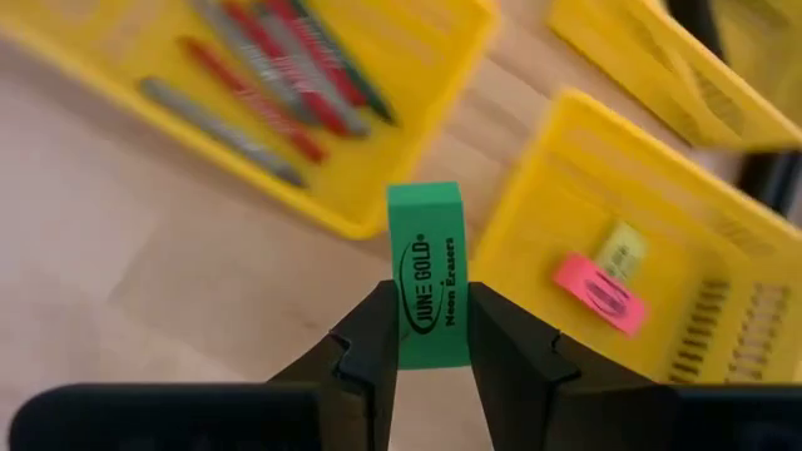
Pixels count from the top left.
[request] Teleop here, how wide is the yellow eraser at (622, 254) so I can set the jaws? In cm, please.
[reply] Approximately 2.3 cm.
[request] How wide is the green eraser at (424, 204) from the gripper's point of view? In cm, please.
[reply] That'd be about 1.8 cm.
[request] The yellow eraser at (622, 254) or the green eraser at (424, 204): which one is nearer the camera?
[reply] The green eraser is nearer the lens.
[request] Quick question, how long is the green eraser at (424, 204)? In cm, please.
[reply] Roughly 4.6 cm at its longest.
[request] What's the distance to the pink eraser at (580, 277) from the camera position? In cm, please.
[reply] About 20.4 cm from the camera.
